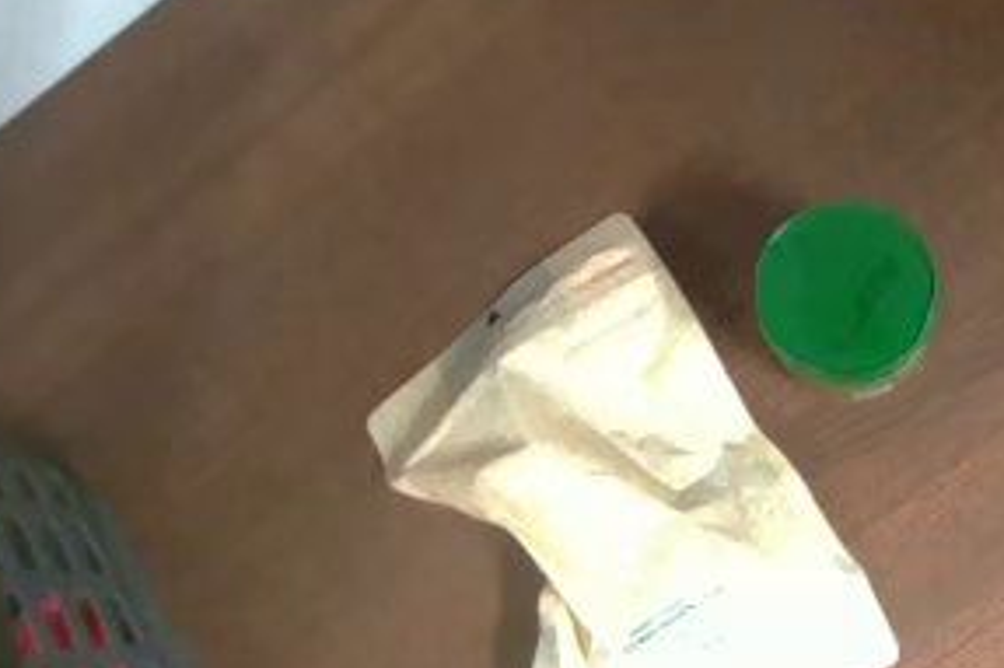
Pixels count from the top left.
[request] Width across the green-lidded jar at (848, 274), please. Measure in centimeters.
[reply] 6.4cm
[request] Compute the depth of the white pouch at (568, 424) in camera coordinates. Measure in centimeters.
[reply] 47.1cm
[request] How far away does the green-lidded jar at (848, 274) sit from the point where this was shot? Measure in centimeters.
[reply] 41.6cm
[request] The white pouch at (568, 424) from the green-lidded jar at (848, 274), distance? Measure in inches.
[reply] 5.3in
